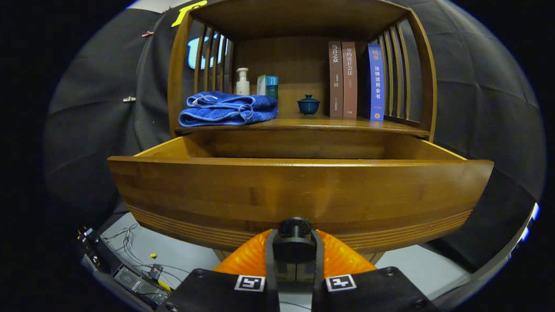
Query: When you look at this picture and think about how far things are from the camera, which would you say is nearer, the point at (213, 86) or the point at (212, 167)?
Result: the point at (212, 167)
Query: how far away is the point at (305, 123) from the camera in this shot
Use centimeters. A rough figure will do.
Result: approximately 31 centimeters
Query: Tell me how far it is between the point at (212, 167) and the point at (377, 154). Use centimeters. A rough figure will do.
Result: approximately 40 centimeters
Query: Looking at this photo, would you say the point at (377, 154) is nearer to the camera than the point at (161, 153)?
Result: nope
